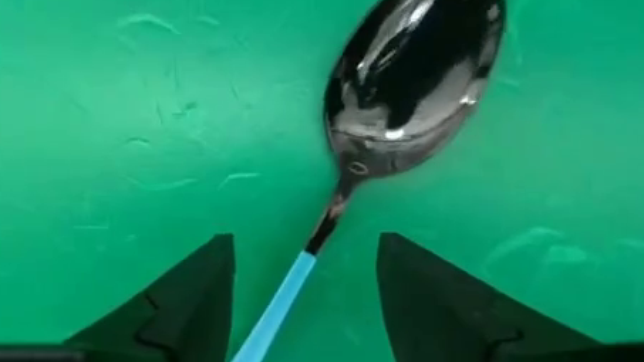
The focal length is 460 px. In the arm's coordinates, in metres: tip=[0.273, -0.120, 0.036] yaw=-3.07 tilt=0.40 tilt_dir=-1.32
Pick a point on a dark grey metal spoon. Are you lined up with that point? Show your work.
Dark grey metal spoon: at (408, 81)
Where the gripper would land: (299, 239)
Offset right in the image ≈ 0.033 m
Offset up in the image ≈ 0.049 m
Image right, in the arm's axes = (cos(yaw), sin(yaw)) = (cos(-3.07), sin(-3.07)) = (-0.997, -0.072)
Image up, in the arm's axes = (-sin(yaw), cos(yaw)) = (0.072, -0.997)
Move = offset right × image right + offset up × image up = 0.033 × (-0.997, -0.072) + 0.049 × (0.072, -0.997) = (-0.029, -0.051) m
New position = tip + move = (0.273, -0.120) + (-0.029, -0.051) = (0.244, -0.171) m
Distance to move = √((-0.029)² + (-0.051)²) = 0.059 m
Lined up (within 0.02 m)? 0.059 ≥ 0.02, so no
